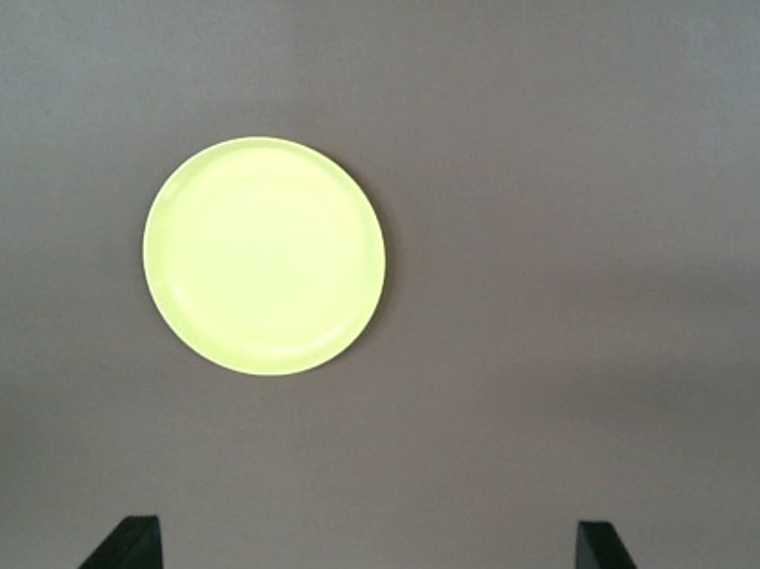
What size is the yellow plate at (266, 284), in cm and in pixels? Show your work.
Actual size ≈ 18.6 cm
Edge pixels: (142, 256), (386, 256)
Size in pixels = 386 - 142 = 244 px
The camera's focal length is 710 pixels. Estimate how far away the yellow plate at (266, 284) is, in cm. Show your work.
Depth = focal length * actual size / size in pixels = 710 * 18.6 / 244 = 54.1 cm
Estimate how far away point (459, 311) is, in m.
0.562
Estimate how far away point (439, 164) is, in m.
0.538
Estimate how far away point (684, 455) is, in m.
0.586
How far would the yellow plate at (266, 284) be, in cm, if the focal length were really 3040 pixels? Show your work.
Depth = focal length * actual size / size in pixels = 3040 * 18.6 / 244 = 231.7 cm
